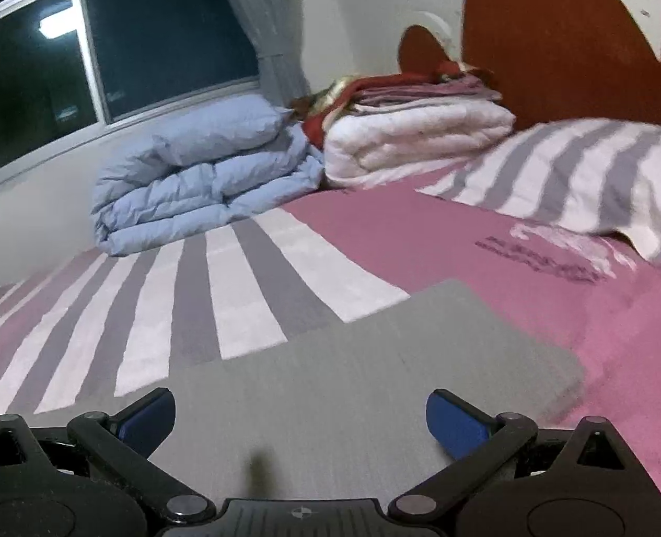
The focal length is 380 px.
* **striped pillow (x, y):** (589, 173)
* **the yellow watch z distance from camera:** not in view
